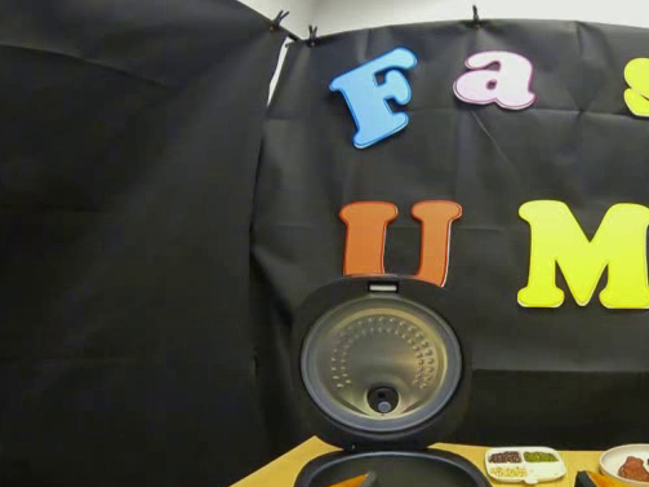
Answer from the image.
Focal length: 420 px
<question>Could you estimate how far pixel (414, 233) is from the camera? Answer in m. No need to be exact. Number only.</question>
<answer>1.01</answer>
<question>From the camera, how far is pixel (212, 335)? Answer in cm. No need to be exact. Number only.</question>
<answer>102</answer>
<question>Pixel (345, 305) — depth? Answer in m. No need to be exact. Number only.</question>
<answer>0.46</answer>
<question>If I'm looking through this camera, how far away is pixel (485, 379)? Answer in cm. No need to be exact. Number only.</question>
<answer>85</answer>
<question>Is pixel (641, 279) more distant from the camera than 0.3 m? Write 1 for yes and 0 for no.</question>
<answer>1</answer>
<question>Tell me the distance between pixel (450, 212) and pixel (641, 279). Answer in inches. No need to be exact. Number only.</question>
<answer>20</answer>
